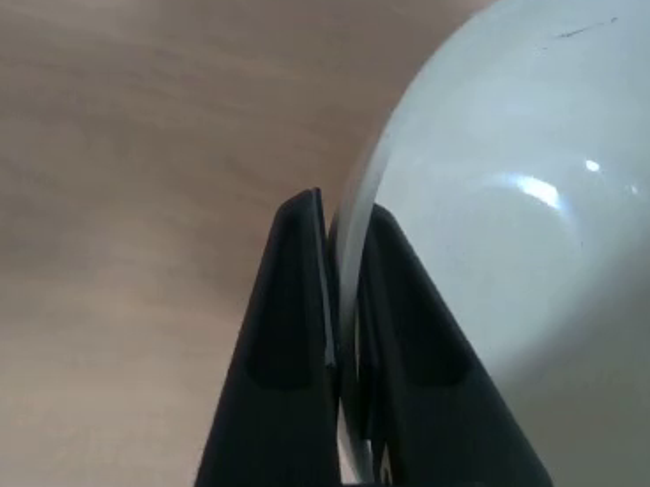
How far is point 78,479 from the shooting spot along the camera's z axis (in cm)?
17.3

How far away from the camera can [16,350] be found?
170mm

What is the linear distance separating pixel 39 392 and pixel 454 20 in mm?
186

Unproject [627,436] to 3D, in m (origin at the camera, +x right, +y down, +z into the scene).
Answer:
(0.086, 0.055, 0.167)

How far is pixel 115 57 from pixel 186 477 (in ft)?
0.446

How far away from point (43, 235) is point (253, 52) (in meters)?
0.090

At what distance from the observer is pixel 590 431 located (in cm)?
16.9

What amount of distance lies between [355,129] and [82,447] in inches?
5.33

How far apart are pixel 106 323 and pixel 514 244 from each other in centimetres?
12.6

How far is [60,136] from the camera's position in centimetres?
17.5

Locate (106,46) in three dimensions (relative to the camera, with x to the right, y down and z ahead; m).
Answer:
(-0.069, -0.063, 0.179)

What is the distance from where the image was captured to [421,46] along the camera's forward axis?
0.204 meters

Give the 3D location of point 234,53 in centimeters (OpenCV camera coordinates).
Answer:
(-3.0, -6.3, 18.9)

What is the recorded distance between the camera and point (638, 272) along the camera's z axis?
0.176 metres

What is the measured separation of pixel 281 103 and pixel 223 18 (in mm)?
34

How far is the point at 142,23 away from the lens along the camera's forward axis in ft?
0.597

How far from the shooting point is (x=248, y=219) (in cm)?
18.8

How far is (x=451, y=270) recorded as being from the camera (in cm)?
16.7
